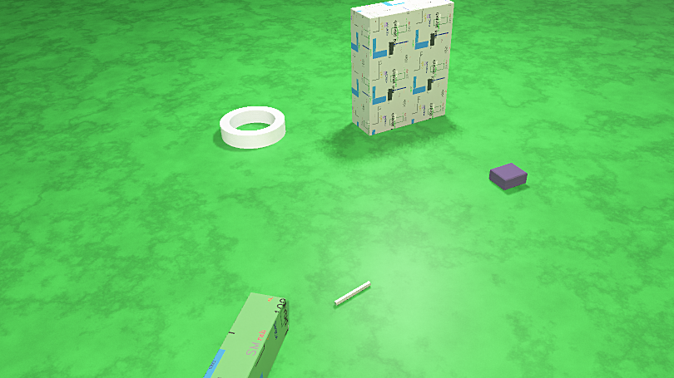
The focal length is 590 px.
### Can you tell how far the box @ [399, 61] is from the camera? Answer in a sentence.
I'd estimate 92.3 cm.

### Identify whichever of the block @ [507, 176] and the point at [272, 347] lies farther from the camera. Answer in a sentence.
That would be the block @ [507, 176].

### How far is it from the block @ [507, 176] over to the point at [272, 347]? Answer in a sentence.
It comes to 42.8 cm.

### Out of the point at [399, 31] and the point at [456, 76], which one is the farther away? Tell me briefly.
the point at [456, 76]

